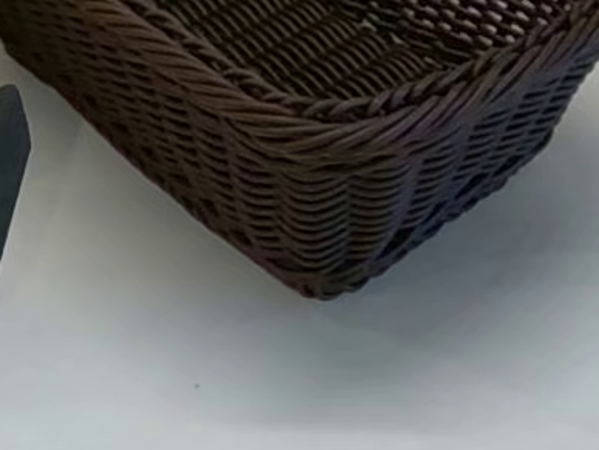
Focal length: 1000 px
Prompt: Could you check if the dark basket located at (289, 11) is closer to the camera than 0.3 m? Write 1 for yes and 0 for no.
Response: 0

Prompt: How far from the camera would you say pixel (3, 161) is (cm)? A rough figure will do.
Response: 12

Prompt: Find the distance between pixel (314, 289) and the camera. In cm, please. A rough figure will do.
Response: 34

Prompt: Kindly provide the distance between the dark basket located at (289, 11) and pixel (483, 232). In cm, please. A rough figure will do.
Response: 16

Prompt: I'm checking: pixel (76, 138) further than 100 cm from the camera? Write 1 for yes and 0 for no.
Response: 0

